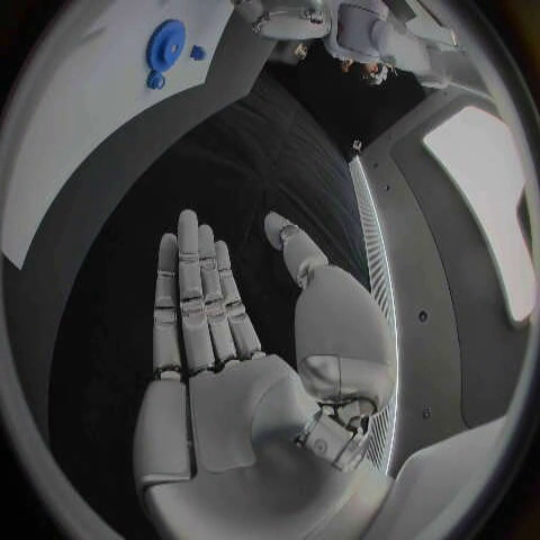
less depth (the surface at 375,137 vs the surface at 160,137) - the surface at 160,137
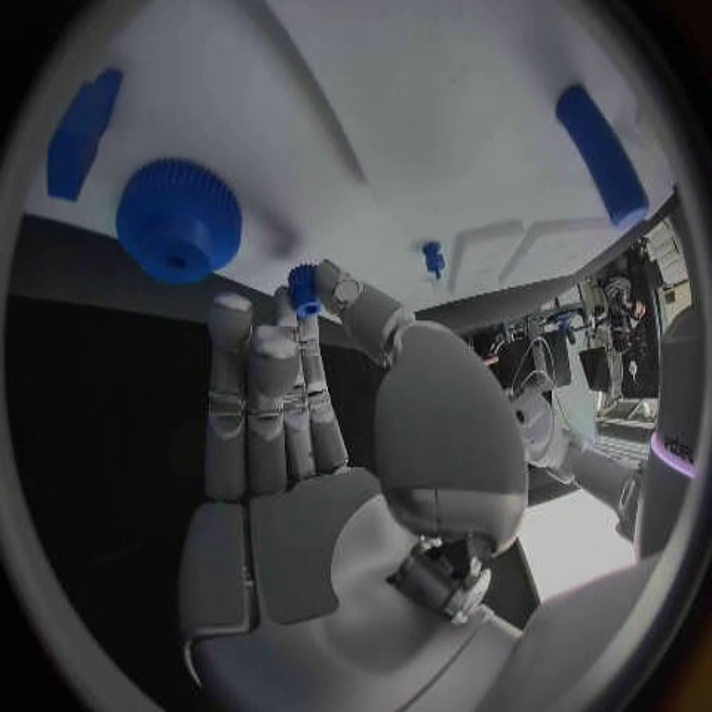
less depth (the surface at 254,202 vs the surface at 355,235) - the surface at 254,202
